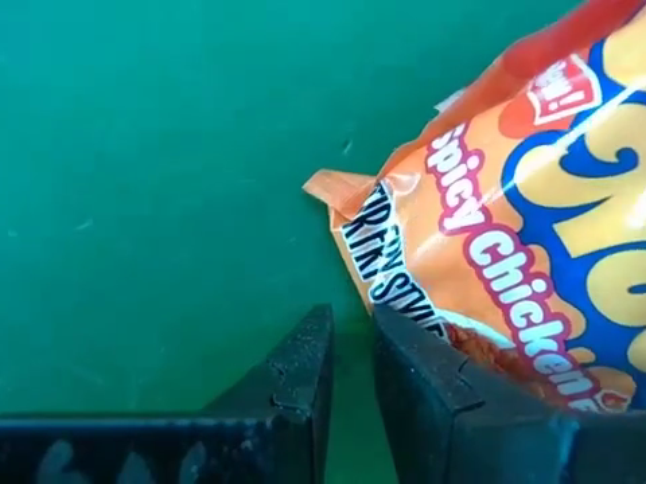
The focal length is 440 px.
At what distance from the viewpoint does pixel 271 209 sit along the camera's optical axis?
121mm

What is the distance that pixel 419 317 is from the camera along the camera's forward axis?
10.0 centimetres

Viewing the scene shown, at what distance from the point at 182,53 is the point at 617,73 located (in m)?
0.107

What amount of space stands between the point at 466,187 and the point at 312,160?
5.2 centimetres

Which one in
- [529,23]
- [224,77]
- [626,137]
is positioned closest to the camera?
[626,137]

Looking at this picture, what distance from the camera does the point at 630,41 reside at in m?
0.069

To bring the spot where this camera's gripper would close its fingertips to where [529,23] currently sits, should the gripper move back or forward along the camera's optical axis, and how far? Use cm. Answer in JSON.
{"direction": "forward", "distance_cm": 5.3}

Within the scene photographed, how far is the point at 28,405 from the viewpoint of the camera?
0.095 metres

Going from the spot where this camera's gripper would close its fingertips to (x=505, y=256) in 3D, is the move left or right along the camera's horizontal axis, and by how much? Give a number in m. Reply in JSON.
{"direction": "right", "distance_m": 0.028}

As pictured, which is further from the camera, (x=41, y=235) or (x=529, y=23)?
(x=529, y=23)

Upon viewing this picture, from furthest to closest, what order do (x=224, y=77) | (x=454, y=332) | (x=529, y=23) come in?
1. (x=529, y=23)
2. (x=224, y=77)
3. (x=454, y=332)

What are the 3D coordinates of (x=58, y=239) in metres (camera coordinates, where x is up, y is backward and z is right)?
(0.000, -0.105, -0.065)

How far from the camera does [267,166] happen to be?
123 millimetres

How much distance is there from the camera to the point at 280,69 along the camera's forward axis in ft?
0.433

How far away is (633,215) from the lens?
2.85 inches

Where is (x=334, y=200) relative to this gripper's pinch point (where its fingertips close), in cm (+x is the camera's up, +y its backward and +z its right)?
(3.1, -0.4, -0.5)

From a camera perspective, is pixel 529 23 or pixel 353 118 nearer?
pixel 353 118

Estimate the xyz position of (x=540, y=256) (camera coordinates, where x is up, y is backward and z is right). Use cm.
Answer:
(-0.3, -8.2, 4.0)

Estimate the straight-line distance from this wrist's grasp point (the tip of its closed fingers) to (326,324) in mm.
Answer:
20

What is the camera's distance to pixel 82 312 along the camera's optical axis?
102 millimetres

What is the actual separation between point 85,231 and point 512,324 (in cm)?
10.1

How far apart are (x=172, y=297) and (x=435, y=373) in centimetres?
6.8

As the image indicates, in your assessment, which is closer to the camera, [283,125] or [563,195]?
[563,195]

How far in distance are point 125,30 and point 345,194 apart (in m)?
0.079

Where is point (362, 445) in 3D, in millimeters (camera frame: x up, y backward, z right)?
(-52, -111, 10)

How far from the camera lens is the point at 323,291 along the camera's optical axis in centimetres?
11.8

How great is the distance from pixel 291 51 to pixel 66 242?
0.085m
